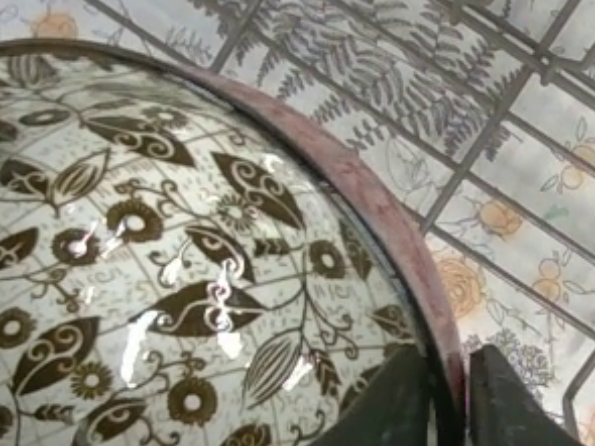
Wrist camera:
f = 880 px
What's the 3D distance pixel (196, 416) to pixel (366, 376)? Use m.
0.042 metres
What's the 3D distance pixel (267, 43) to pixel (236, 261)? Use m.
0.234 metres
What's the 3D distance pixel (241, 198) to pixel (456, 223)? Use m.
0.227 metres
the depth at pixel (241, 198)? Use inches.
6.8 inches
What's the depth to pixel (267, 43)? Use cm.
39.9 centimetres
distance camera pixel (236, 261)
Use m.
0.182 metres
